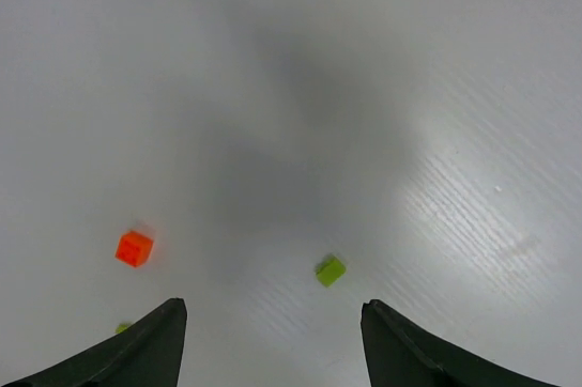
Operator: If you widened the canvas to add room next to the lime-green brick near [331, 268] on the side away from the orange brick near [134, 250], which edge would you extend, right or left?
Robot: Right
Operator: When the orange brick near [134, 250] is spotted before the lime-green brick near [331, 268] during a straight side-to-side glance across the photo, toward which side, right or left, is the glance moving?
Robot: Right
